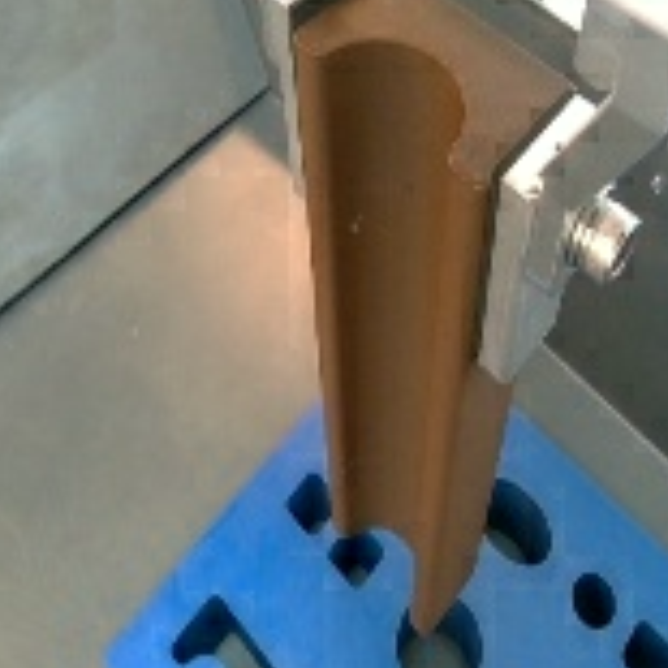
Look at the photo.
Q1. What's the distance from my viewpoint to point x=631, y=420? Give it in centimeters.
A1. About 42.7 cm

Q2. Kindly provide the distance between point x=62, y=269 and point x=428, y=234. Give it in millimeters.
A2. About 437 mm

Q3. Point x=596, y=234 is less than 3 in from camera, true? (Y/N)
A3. N

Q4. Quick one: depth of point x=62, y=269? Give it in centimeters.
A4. About 51.7 cm

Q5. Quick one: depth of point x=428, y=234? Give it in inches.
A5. About 5.5 in

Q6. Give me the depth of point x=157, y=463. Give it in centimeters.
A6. About 43.8 cm

